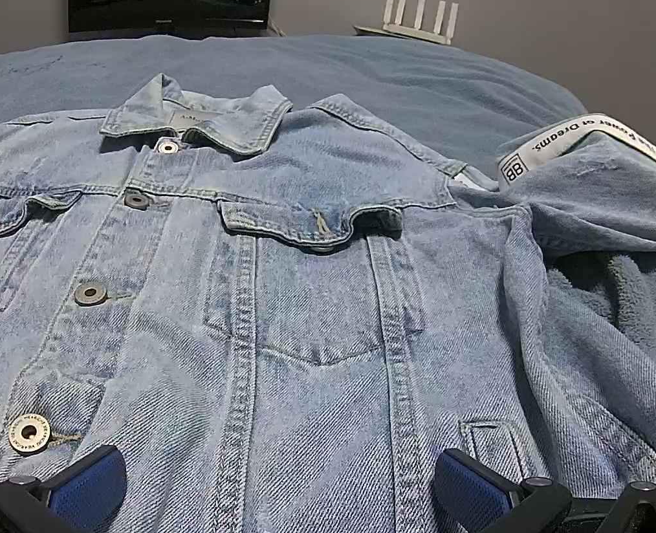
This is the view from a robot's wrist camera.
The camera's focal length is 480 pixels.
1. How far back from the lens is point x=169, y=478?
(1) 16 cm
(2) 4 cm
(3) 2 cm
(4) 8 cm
(1)
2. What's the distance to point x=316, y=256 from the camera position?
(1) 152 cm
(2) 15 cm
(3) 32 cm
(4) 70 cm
(3)
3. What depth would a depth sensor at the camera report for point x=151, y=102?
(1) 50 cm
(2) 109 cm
(1)
